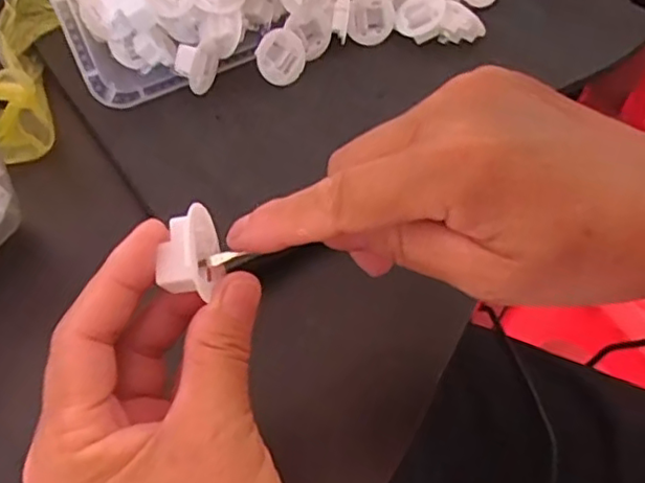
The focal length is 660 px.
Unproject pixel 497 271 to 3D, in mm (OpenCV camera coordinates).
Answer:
(53, 9, 199)

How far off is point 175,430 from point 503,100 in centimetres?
13.8

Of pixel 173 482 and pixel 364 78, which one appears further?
pixel 364 78

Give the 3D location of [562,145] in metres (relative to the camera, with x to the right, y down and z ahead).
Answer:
(0.070, -0.028, 0.193)

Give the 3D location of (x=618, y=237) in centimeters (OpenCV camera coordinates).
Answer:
(8.4, -0.1, 18.9)

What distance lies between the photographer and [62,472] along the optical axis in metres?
0.188

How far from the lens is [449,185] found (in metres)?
0.188

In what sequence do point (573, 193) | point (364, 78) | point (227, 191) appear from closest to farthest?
point (573, 193) < point (227, 191) < point (364, 78)

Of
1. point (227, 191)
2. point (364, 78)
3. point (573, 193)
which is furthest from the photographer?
point (364, 78)

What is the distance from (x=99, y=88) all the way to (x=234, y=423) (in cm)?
26.7

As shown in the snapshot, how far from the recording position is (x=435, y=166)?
187mm

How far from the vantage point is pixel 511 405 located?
42.0cm

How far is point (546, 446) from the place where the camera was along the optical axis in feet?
1.354

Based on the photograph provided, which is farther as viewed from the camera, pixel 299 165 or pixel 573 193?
pixel 299 165

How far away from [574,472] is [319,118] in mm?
266

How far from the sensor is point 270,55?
41.6 centimetres

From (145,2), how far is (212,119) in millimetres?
76

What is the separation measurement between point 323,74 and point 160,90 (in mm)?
102

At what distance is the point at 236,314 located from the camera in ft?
0.715

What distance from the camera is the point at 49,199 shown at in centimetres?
40.2

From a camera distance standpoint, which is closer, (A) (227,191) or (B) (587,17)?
(A) (227,191)

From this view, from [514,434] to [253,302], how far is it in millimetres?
264

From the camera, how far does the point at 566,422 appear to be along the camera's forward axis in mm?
409
